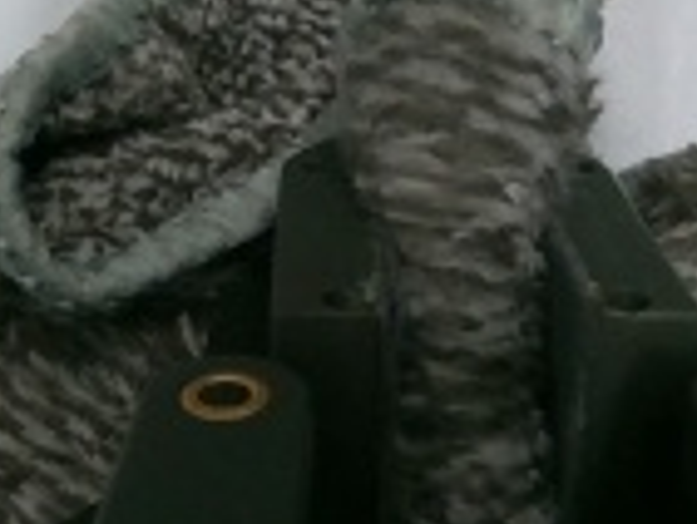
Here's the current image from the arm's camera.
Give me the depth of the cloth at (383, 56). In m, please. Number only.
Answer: 0.094
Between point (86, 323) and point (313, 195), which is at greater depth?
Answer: point (86, 323)
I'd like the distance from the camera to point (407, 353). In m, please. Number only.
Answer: 0.091
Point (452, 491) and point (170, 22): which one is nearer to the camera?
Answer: point (452, 491)
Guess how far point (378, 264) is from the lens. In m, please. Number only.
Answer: 0.086
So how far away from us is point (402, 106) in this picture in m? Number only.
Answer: 0.093
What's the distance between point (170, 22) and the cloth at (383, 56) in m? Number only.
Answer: 0.028
